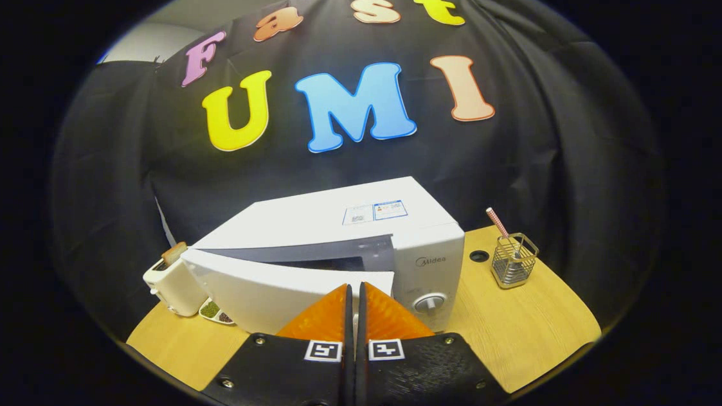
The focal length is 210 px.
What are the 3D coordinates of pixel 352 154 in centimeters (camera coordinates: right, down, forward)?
(-2.5, -16.9, 62.3)

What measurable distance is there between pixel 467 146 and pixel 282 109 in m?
0.611

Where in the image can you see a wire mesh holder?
[513, 261]

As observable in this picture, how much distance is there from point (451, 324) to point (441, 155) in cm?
53.3

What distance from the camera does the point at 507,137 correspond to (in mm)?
558

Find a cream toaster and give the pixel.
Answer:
(172, 284)

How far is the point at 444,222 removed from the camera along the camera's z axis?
0.215 meters

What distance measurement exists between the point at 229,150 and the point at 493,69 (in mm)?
1018

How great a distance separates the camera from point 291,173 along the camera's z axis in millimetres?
646

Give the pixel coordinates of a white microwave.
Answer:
(352, 226)

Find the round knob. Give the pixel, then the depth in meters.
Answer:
[429, 301], 0.216 meters

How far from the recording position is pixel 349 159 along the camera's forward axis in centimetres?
62.8

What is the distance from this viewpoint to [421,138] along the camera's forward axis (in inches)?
23.48

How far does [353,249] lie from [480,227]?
2.066 ft

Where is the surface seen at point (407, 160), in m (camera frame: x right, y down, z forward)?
(0.141, -0.149, 0.618)

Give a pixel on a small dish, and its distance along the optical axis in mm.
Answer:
(216, 311), 367 mm

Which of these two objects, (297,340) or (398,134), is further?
(398,134)

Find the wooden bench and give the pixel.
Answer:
[539, 329]

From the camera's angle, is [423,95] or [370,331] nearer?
[370,331]

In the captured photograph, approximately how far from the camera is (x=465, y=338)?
249 mm

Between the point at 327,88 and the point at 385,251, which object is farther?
the point at 327,88

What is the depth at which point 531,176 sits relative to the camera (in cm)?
55.6

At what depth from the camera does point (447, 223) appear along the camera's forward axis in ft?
0.692
